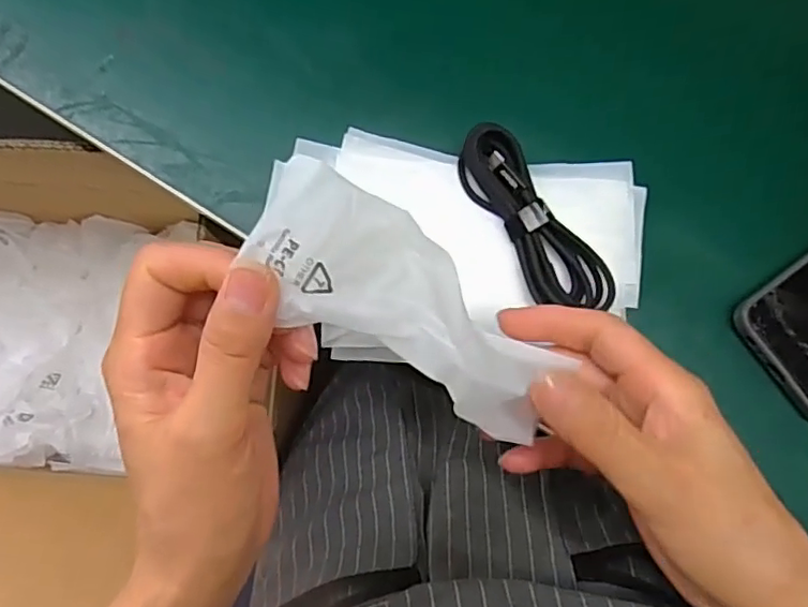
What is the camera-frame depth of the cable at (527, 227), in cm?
33.3
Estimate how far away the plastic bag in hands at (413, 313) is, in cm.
21.5
